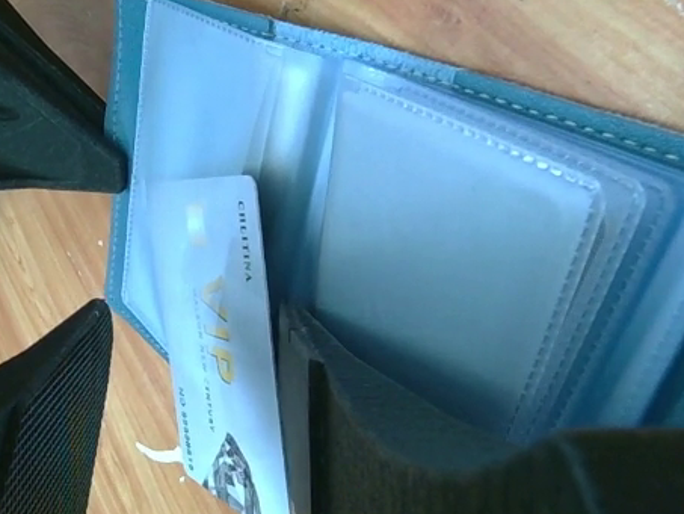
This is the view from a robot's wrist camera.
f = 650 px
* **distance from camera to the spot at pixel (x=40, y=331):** 26 centimeters.
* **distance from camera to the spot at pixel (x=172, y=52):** 16 centimeters.
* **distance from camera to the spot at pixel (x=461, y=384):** 12 centimeters.
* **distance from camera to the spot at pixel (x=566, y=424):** 11 centimeters.
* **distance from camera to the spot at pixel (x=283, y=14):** 15 centimeters.
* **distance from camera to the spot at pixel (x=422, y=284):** 12 centimeters.
